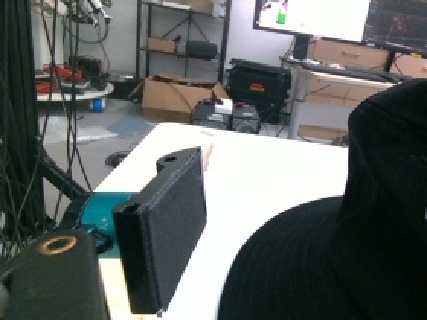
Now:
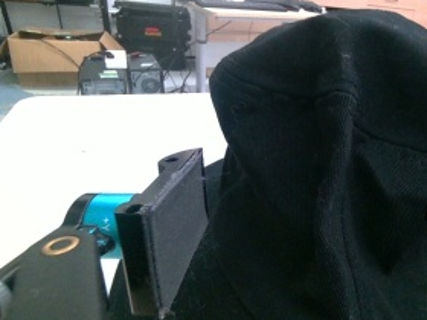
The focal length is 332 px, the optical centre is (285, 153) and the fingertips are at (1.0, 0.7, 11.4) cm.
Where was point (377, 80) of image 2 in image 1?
out of view
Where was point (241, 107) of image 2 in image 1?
[385, 136]
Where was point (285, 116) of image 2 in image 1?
[426, 149]
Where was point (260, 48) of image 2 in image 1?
[410, 89]
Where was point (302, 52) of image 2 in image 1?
out of view
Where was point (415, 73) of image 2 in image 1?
out of view
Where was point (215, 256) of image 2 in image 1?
[334, 270]
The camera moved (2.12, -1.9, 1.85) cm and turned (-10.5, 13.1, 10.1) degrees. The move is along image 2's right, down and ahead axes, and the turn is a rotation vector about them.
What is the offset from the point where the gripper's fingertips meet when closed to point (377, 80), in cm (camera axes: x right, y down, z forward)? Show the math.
Match in image 1: out of view, so can't triangulate
Estimated depth ≈ 10.0 cm
Right of the camera = (x - centre x) × depth / focal length = (377 - 285) × 10.0 / 332 = 2.8 cm
Down from the camera = (y - centre y) × depth / focal length = (80 - 153) × 10.0 / 332 = -2.2 cm
Offset = (right, down, depth) - fingertips = (2.8, -2.2, 10.0) - (1.0, 0.7, 11.4) = (1.8, -2.9, -1.4) cm
Would closing now pinch that exact spot? no
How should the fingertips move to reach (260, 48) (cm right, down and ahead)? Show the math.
Match in image 1: (410, 89)
Lens distortion: small
Without the rotation = (410, 89) rotated by (10.5, -13.1, -10.1) degrees = (315, 13)
Parallax in x = 315 - 260 = 55 px
Pixels from centre = 315 - 285 = 30 px
Depth = (focal length × move right - pixels from centre × move ahead) / parallax = (332 × 2.12 - 30 × 1.85) / 55 = (703.84 - 55.5) / 55 = 648.34 / 55 = 11.8 cm
Right of the camera = (x - centre x) × depth / focal length = (260 - 285) × 11.8 / 332 = -0.9 cm
Down from the camera = (y - centre y) × depth / focal length = (48 - 153) × 11.8 / 332 = -3.7 cm
Offset = (right, down, depth) - fingertips = (-0.9, -3.7, 11.8) - (1.0, 0.7, 11.4) = (-1.9, -4.4, 0.4) cm
Would closing now pinch that exact spot? no
